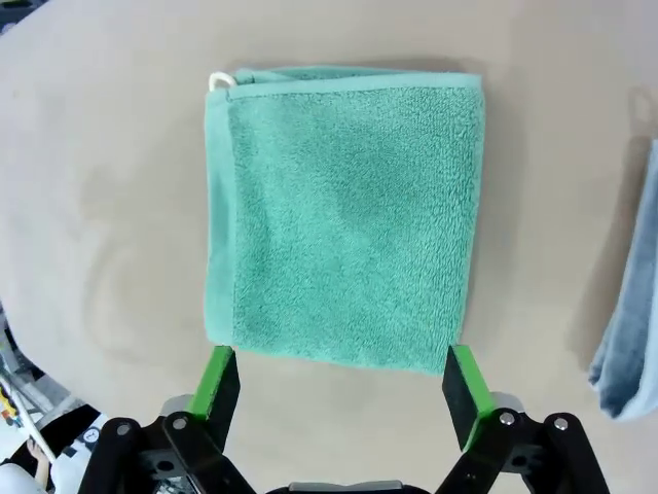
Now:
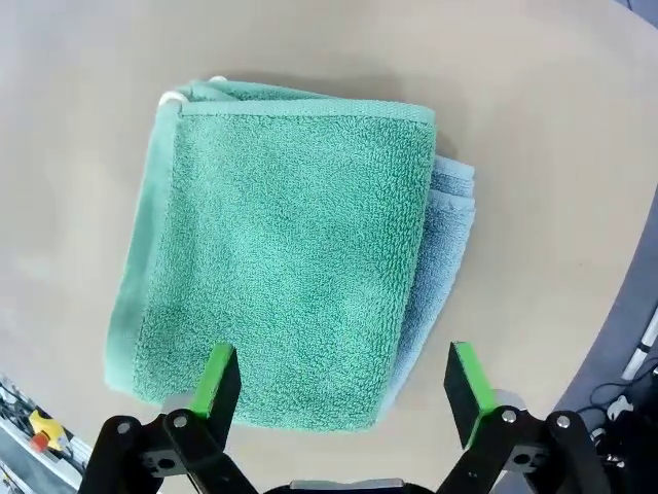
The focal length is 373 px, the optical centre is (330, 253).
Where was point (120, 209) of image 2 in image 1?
[519, 270]
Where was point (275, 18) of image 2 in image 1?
out of view
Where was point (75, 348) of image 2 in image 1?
[390, 439]
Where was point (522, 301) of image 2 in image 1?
out of view
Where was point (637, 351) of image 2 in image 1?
out of view
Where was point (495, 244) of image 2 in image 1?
out of view
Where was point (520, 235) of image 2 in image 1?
out of view
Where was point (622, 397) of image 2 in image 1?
out of view
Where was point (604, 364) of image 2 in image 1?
out of view
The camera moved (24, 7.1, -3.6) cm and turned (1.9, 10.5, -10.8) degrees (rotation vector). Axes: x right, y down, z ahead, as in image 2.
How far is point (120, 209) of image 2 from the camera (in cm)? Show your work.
Match in image 1: (519, 270)
Lens distortion: too large to triangulate
Depth by eye ≈ 26.5 cm
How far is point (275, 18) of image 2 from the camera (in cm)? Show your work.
Match in image 1: out of view, so can't triangulate
Depth by eye ≈ 20.4 cm
